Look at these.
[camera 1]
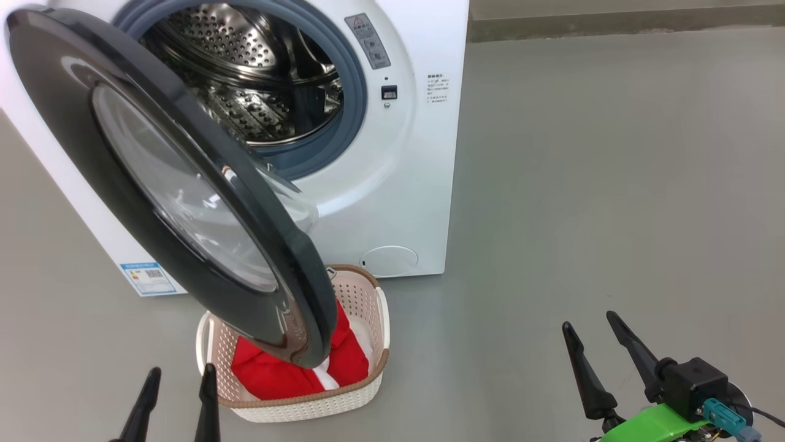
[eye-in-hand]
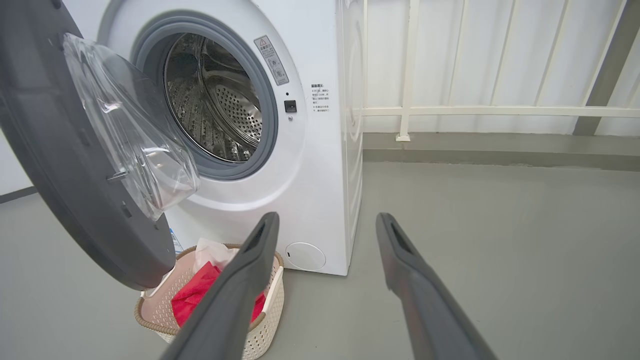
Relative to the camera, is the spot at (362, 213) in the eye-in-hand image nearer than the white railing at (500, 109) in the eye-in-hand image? Yes
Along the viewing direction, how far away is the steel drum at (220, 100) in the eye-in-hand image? The steel drum at (220, 100) in the eye-in-hand image sits about 35.9 in away.
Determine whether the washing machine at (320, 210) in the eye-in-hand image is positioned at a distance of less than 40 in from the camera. Yes
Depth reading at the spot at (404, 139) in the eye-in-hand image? Roughly 52.2 in from the viewpoint.
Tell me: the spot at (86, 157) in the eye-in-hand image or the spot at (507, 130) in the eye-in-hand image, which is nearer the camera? That would be the spot at (86, 157) in the eye-in-hand image.
